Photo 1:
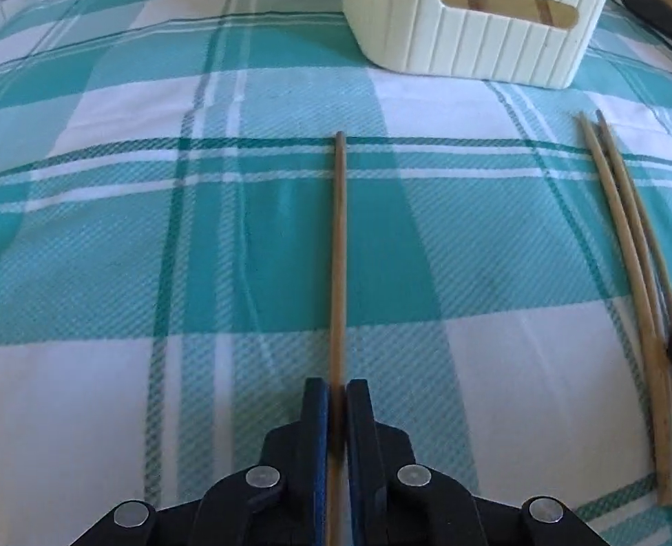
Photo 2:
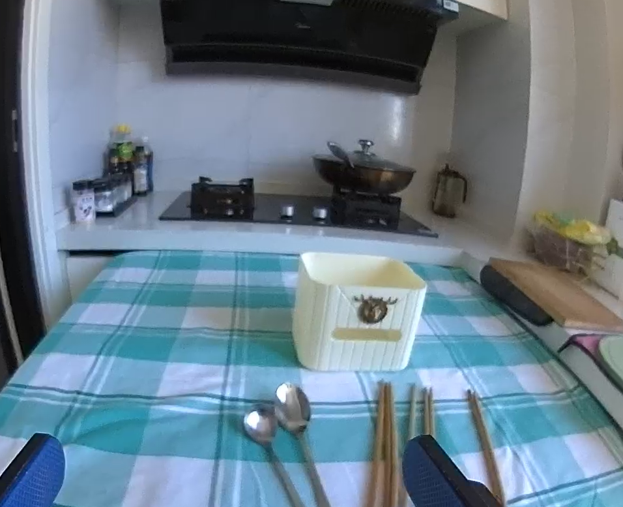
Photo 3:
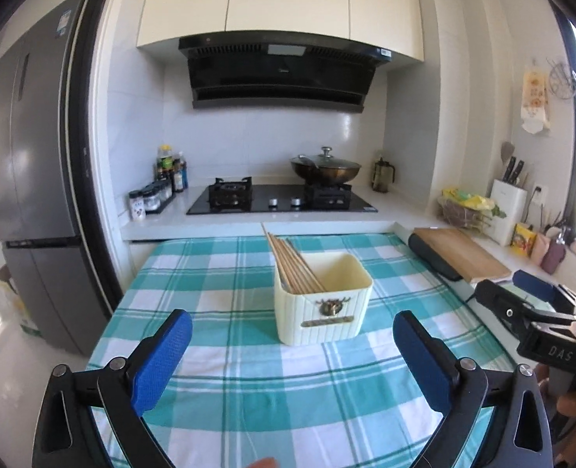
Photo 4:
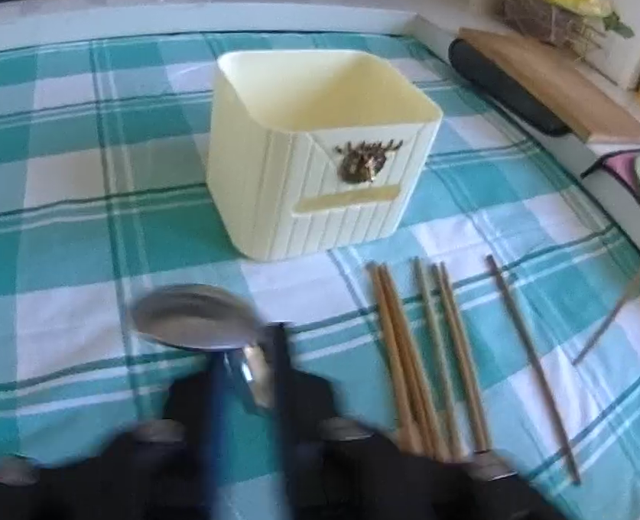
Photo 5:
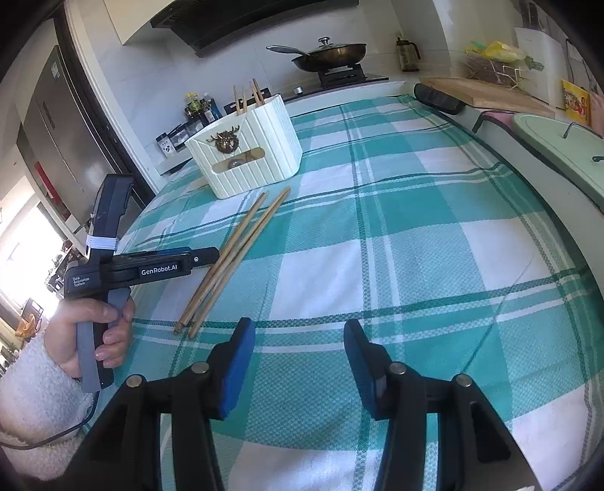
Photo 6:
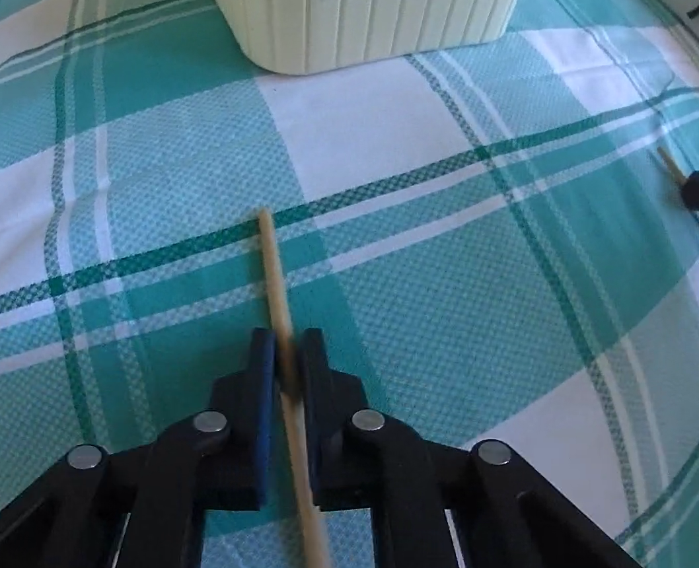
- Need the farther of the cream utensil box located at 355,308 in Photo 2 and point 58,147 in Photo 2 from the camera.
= point 58,147 in Photo 2
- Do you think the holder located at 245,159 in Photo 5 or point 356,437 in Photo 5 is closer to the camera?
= point 356,437 in Photo 5
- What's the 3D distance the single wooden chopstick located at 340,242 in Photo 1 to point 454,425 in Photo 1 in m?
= 0.076
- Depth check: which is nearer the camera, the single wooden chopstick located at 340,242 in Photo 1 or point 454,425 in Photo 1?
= point 454,425 in Photo 1
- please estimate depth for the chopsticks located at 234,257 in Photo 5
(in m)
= 0.253
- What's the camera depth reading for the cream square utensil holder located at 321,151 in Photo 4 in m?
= 0.308
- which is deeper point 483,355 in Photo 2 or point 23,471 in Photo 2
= point 483,355 in Photo 2
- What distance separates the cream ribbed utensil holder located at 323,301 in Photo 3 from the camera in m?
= 0.362
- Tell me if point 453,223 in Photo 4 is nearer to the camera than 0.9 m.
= yes
